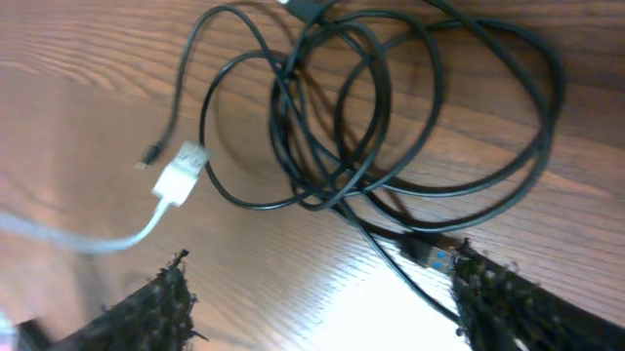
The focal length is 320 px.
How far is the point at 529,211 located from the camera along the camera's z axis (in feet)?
0.53

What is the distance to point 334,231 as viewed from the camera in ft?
0.73

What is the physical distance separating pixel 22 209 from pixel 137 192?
0.34 m

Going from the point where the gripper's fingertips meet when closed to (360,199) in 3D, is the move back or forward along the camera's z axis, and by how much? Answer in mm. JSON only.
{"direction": "forward", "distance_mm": 116}

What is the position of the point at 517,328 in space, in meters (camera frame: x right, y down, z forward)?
(0.042, 0.032, 0.064)

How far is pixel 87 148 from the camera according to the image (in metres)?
0.41

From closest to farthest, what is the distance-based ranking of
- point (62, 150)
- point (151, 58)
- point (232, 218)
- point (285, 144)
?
point (285, 144), point (232, 218), point (151, 58), point (62, 150)

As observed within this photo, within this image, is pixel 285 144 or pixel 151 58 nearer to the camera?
pixel 285 144

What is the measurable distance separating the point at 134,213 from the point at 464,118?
0.34 metres

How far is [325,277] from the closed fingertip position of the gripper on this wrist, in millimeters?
137

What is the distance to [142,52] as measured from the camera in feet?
1.12

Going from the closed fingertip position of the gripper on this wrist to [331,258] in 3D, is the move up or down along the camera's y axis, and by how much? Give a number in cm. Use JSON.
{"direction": "down", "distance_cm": 2.5}

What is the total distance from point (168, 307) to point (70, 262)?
1.505ft

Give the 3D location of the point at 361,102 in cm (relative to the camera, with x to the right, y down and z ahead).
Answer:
(3.5, -4.7, 21.0)

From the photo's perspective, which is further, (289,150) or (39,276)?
(39,276)

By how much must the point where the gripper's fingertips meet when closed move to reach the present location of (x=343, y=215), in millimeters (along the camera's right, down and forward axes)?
(23, -6, 122)

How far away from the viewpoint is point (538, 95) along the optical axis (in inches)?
6.29

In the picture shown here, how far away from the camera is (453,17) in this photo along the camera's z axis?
0.18 m

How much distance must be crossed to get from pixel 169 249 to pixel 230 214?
95mm

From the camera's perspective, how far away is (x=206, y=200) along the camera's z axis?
0.29 metres

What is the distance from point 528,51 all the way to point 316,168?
0.458 feet

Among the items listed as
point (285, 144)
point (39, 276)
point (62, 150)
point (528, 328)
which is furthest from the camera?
point (39, 276)

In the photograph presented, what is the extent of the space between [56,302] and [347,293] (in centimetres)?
47.2

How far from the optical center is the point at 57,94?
0.45 metres

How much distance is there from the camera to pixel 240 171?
267 millimetres

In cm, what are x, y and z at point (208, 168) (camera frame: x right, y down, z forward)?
(-8.9, -0.5, 27.9)

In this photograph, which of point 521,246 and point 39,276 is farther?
point 39,276
